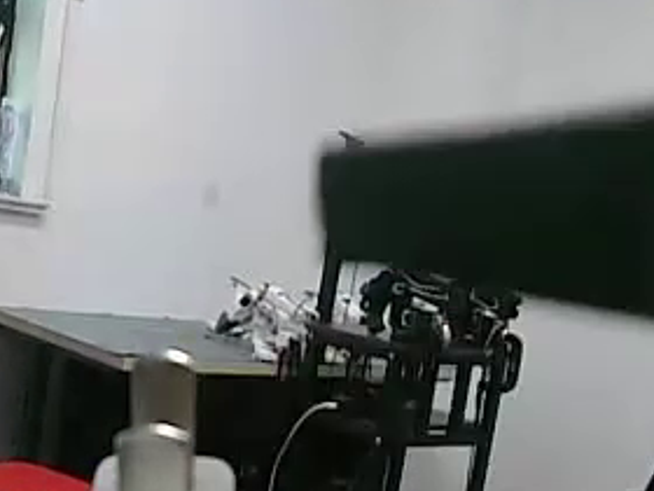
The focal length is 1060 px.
Q1. How far from the camera would you say pixel (648,75) is, in meters? Tell me briefly.
A1. 1.94 m.

Q2. How far from the camera would you say pixel (152,284) is, in meters? Tell me briefly.
A2. 1.85 m.

Q3. How far from the camera would you say pixel (22,143) is, in meters? Tell me briefly.
A3. 1.65 m.

Q4. How far from the camera would you say pixel (501,52) is, in meters? Tell me briefly.
A4. 2.16 m.

Q5. How far from the camera would you say pixel (339,113) is, in meters? Tell me briefly.
A5. 2.09 m.

Q6. How far from the camera would you say pixel (59,234) is, in meters? Tell me briefly.
A6. 1.71 m.

